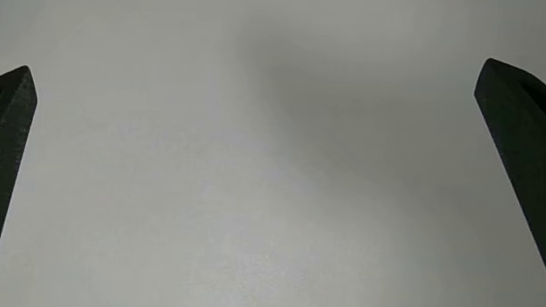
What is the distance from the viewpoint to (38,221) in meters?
0.265

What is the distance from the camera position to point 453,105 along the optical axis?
0.783 ft

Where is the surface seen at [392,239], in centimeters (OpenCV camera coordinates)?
(4.7, 3.4, 24.2)

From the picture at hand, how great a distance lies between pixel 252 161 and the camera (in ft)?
0.820

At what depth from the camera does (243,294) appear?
0.821 feet

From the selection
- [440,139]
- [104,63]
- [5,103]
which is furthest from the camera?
[104,63]

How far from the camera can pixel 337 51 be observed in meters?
0.245

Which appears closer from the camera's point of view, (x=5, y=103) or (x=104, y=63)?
(x=5, y=103)

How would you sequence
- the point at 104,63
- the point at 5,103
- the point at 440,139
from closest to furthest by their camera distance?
the point at 5,103, the point at 440,139, the point at 104,63

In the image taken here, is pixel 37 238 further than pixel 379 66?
Yes

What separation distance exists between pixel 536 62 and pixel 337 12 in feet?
0.261

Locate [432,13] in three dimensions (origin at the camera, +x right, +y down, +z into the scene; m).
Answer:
(0.064, -0.057, 0.240)

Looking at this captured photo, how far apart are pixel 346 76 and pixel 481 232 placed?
3.17 inches

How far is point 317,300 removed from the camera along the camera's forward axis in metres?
0.246

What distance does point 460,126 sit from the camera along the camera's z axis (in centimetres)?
23.8

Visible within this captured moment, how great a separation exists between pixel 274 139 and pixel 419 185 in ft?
0.201

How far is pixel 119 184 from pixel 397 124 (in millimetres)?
124

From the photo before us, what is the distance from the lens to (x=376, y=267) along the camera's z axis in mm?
242

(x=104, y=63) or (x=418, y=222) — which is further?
(x=104, y=63)

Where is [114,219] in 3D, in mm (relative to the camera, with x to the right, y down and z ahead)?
(-72, 30, 259)

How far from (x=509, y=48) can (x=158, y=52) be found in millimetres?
146

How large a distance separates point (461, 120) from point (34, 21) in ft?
0.649

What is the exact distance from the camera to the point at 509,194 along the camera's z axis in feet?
0.774
